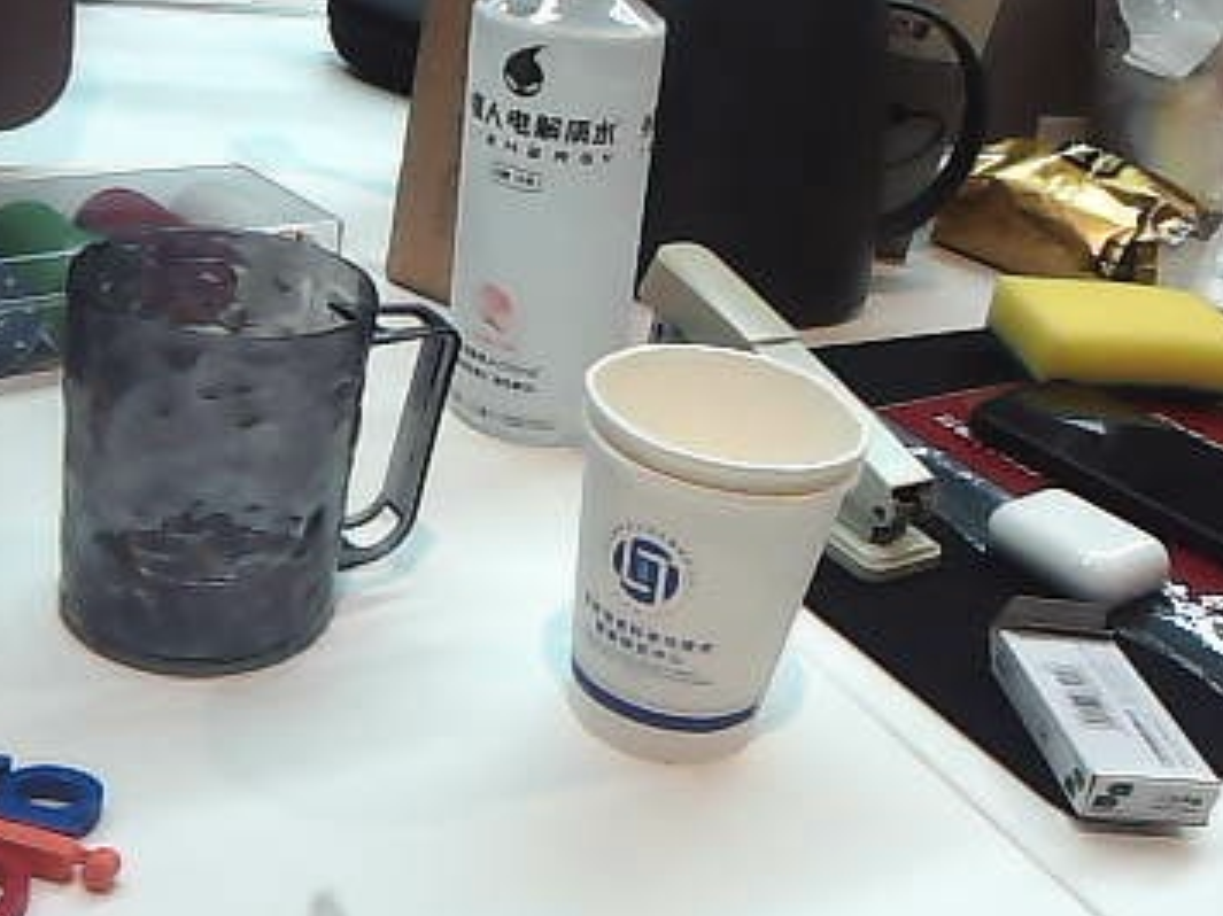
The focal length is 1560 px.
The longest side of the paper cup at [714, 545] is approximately 10.7 centimeters.
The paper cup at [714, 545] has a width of 6.2 centimeters.
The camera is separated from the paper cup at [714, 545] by 38.5 centimeters.
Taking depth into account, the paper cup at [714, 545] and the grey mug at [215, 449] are 12.5 centimeters apart.
